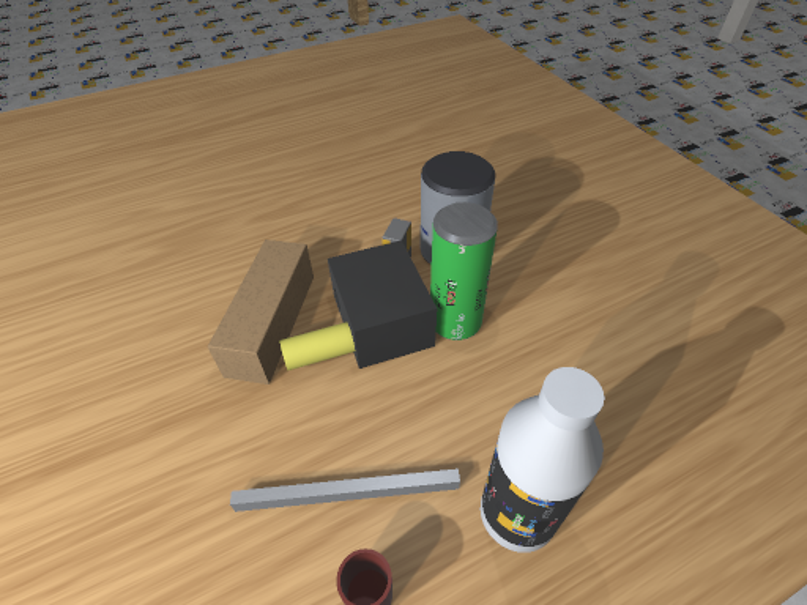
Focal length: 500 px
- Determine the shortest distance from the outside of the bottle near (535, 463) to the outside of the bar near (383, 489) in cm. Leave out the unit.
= 1.8
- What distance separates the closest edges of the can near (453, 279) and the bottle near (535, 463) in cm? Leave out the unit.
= 13.6
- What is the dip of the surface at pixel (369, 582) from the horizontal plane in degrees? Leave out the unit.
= 0
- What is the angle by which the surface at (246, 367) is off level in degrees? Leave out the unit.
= 90
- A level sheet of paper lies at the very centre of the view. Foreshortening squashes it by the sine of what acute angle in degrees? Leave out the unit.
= 49
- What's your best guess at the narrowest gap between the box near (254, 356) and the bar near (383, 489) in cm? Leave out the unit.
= 10.3
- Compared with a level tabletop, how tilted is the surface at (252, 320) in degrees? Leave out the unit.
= 0
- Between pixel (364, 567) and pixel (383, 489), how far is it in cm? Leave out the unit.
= 5.5
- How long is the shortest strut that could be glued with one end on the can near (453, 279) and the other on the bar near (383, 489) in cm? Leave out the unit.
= 13.5
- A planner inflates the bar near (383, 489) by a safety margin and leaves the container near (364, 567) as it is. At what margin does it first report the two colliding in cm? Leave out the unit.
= 4.9
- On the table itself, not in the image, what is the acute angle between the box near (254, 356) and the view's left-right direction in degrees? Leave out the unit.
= 80
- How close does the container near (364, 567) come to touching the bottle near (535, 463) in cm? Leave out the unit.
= 7.9
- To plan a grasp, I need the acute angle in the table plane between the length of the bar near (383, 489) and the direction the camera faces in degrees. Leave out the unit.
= 86
